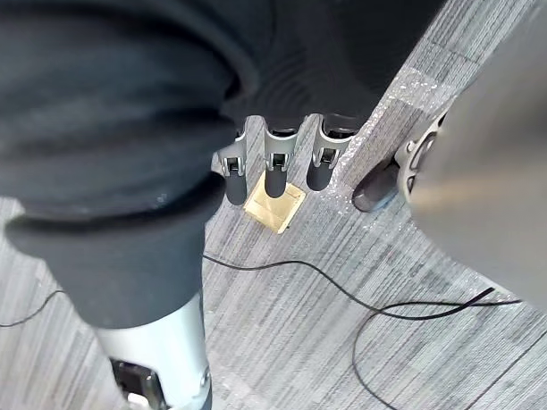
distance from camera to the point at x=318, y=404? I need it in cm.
approx. 65.6 cm
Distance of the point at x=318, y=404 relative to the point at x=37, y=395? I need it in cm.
approx. 107.9 cm
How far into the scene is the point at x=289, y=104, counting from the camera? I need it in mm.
approx. 74 mm
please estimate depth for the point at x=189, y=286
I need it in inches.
approx. 2.5 in
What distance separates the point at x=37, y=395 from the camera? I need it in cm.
approx. 94.0 cm
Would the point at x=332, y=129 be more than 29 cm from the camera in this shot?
no
